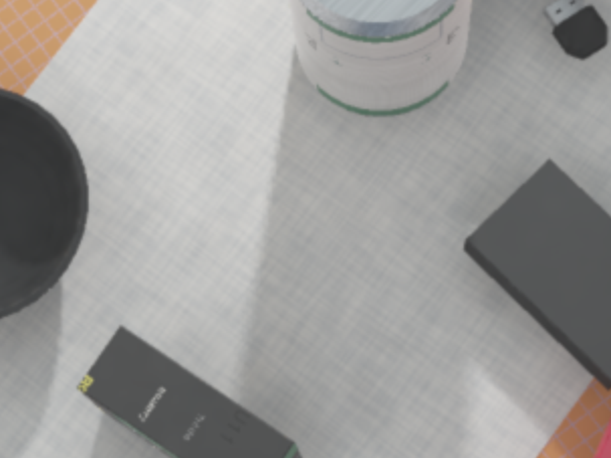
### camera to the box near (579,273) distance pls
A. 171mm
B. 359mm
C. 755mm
C

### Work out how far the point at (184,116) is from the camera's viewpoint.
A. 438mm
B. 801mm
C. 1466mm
B

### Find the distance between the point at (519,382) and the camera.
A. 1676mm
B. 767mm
B

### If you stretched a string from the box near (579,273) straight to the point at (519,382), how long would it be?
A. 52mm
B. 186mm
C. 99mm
A

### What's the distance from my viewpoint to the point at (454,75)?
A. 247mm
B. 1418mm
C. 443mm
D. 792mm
D

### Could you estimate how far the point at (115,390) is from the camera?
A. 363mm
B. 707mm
B

